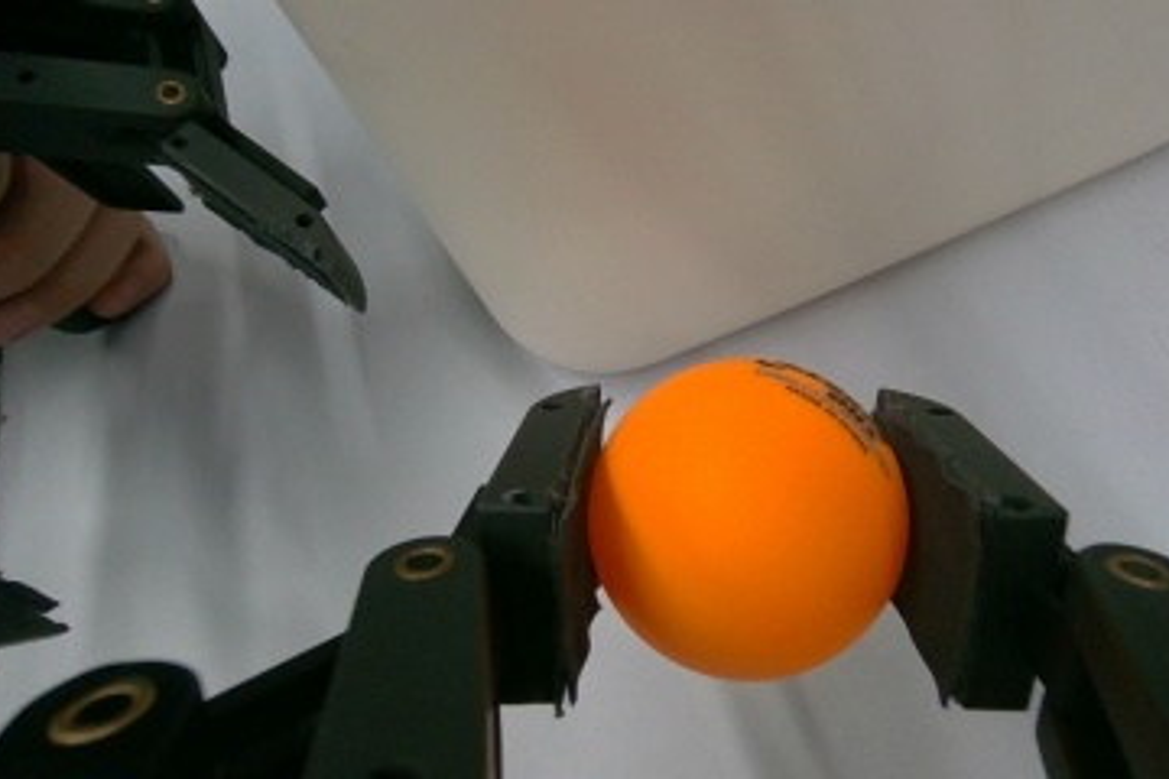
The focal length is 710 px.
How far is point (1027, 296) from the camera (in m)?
0.18
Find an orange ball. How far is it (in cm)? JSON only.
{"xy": [748, 517], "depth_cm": 6.5}
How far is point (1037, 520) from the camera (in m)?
0.06
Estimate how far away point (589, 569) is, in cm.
7.5
